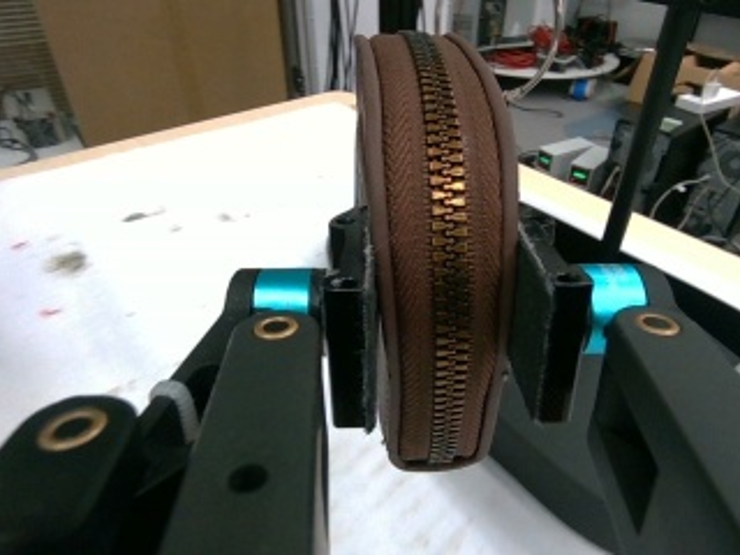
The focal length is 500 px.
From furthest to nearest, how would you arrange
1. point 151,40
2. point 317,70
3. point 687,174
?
point 317,70
point 151,40
point 687,174

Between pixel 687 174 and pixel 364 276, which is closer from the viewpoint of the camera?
pixel 364 276

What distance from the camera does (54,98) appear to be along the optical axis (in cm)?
187.4

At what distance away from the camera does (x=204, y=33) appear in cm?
168.0

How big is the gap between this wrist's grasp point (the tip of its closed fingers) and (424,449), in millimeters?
33

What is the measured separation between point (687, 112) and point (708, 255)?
128.5cm

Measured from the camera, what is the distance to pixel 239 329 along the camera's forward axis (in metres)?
0.075

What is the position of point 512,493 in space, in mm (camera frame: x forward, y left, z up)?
(213, -61, -93)

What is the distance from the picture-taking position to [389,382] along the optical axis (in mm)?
104

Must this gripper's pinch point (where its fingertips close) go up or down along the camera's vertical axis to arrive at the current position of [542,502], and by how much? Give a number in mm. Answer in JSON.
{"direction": "down", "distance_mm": 89}

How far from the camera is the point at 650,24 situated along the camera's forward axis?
2917 mm

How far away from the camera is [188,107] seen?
1766 mm

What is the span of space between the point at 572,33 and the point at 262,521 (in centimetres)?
339.9

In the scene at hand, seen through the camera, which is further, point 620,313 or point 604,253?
point 604,253

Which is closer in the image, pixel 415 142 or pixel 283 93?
pixel 415 142

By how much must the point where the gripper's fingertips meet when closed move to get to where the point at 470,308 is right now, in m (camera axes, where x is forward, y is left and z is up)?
(-0.015, -0.005, 0.000)

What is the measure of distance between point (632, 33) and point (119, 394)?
3609mm

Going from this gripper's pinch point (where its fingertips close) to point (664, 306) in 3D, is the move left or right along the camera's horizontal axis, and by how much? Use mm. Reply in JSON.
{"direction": "right", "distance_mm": 35}

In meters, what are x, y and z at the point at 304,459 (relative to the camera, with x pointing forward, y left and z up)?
(0.052, 0.007, -0.019)

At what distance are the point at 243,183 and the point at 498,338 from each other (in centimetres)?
38.9

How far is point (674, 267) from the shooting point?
1.168ft

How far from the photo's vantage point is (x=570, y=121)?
90.52 inches

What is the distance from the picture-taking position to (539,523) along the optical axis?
7.95 inches

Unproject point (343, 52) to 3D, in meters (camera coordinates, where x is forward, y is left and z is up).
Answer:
(1.249, 0.064, 0.560)

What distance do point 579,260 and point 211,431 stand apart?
31.1 cm

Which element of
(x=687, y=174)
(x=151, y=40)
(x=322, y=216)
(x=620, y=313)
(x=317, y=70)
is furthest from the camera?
(x=317, y=70)

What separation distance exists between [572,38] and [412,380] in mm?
3303
